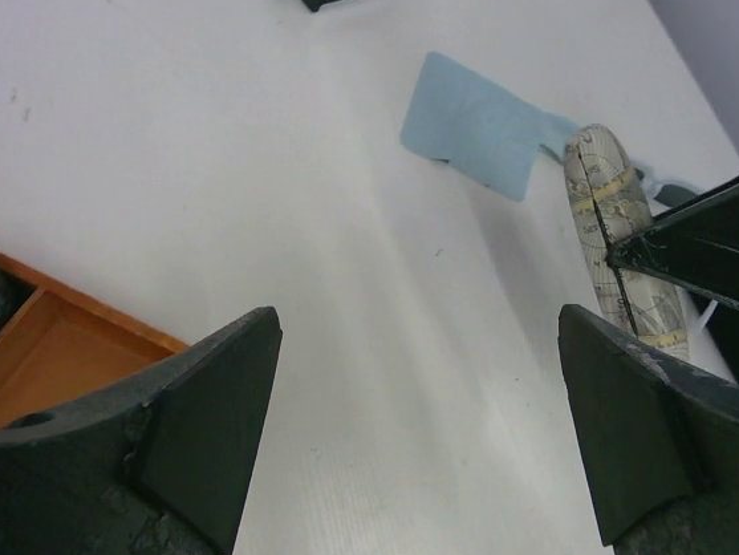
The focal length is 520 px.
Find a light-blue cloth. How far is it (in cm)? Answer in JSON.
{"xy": [467, 124], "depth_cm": 49.4}
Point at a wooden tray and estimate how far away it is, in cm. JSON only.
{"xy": [64, 347], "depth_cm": 28.4}
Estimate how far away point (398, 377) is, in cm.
35.9
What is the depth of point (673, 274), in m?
0.255
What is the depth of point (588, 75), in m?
0.617
